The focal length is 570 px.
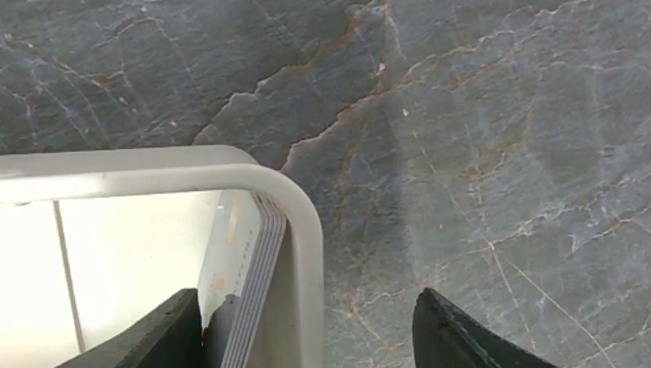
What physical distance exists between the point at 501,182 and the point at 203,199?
0.091 m

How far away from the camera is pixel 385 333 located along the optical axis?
0.611ft

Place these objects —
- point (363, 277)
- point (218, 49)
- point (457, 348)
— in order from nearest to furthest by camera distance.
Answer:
point (457, 348)
point (218, 49)
point (363, 277)

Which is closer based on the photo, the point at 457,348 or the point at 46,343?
the point at 457,348

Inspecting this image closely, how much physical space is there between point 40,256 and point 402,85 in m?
0.117

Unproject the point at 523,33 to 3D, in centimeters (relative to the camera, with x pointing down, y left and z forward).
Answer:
(-4.3, -5.7, 16.8)

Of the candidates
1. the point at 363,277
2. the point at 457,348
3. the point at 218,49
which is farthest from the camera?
the point at 363,277

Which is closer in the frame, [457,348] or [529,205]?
[457,348]

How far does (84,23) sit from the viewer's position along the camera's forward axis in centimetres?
15.4

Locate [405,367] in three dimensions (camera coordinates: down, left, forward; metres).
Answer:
(0.062, -0.027, 0.190)

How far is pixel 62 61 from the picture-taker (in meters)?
0.156

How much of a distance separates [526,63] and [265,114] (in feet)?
0.254

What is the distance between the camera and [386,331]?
18.6cm

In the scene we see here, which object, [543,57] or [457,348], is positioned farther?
[543,57]

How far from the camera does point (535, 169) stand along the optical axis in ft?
0.586

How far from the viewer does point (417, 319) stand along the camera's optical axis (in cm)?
13.9

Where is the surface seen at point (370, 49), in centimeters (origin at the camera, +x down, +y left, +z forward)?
(-3.7, -1.3, 16.5)

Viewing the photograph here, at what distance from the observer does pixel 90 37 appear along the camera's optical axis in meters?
0.155

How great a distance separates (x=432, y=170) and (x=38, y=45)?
116 mm

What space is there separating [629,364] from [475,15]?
5.30 inches

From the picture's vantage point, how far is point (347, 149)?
17.0 cm

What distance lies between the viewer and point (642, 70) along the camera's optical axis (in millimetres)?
175

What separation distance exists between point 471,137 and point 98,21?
11.0cm
